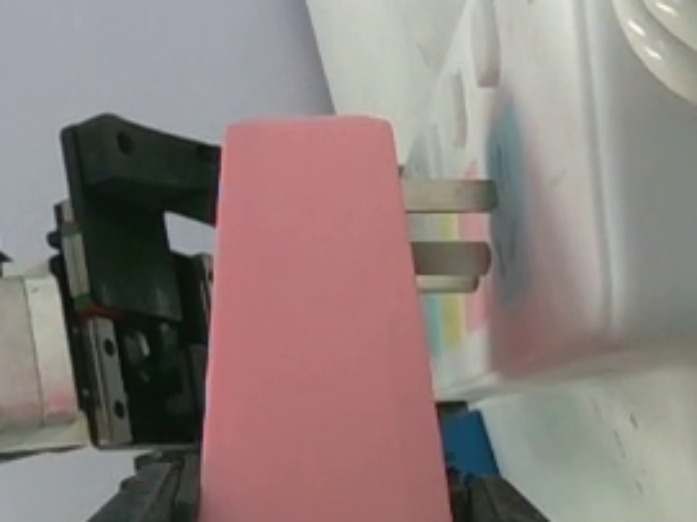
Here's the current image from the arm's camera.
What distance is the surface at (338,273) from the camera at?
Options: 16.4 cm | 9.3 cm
16.4 cm

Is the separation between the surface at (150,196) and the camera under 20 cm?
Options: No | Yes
No

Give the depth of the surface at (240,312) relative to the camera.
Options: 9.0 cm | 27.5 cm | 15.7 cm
15.7 cm

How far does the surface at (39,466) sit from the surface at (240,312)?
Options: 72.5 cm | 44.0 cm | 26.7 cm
72.5 cm

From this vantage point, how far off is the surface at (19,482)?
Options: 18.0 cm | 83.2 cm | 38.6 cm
83.2 cm

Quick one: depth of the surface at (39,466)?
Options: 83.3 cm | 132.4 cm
83.3 cm

